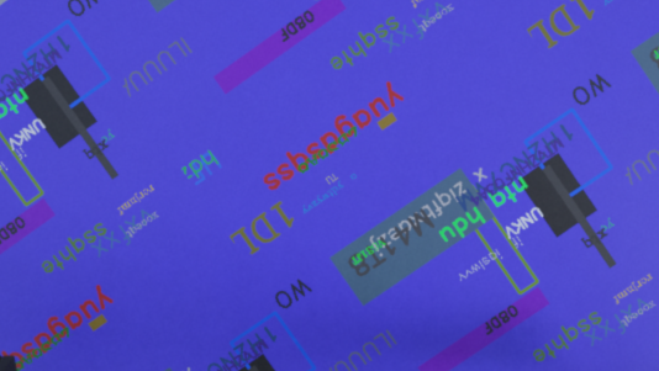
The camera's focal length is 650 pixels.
Can you tell how far the book at (321, 180) is from the camera?
=> About 11.7 centimetres
depth of point (451, 65)
=> About 11.5 centimetres
Can you tell how far point (231, 360) is from the camera?
=> About 11.9 centimetres
From the camera, how far is point (67, 6)?
=> About 11.4 centimetres
I'd like the distance from the camera to point (121, 307).
=> About 11.8 centimetres
Is point (185, 318) in excess of 20 centimetres from the lens?
=> No
